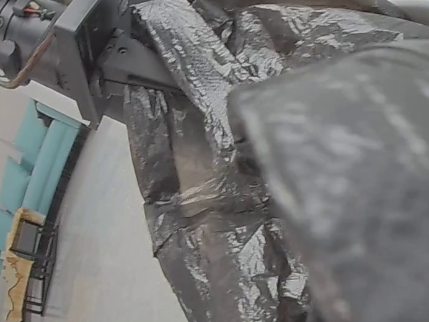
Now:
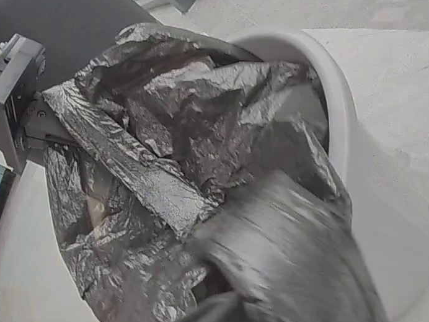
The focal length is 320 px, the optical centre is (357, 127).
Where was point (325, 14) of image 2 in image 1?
out of view
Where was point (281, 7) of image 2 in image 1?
out of view
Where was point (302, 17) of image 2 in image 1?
out of view
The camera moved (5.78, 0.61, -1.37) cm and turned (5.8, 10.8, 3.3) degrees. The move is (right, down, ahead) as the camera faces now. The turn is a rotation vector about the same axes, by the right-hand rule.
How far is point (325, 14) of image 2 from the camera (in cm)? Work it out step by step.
In image 1: out of view, so can't triangulate
Depth by eye ≈ 57.9 cm
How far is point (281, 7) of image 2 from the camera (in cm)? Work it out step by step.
In image 1: out of view, so can't triangulate
Depth by eye ≈ 67.3 cm
